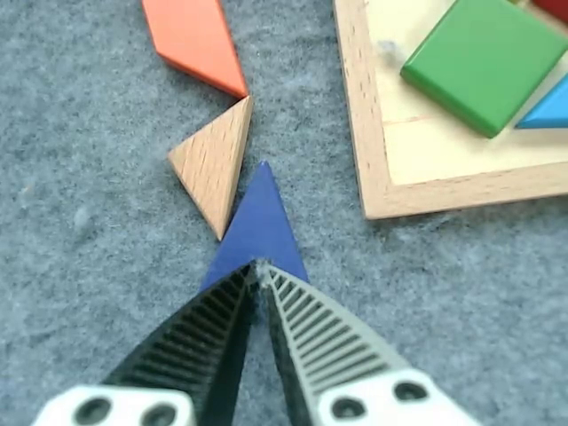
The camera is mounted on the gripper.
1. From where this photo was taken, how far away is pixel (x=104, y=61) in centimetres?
14.8 cm
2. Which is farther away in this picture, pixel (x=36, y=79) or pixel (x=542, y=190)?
pixel (x=36, y=79)
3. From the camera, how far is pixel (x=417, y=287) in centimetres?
12.9 cm
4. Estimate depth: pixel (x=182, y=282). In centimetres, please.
14.0 cm
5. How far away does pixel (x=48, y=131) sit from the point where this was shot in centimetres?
14.9 cm
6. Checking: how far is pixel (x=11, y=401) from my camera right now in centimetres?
14.5 cm
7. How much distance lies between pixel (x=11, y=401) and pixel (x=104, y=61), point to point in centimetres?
12.9 cm
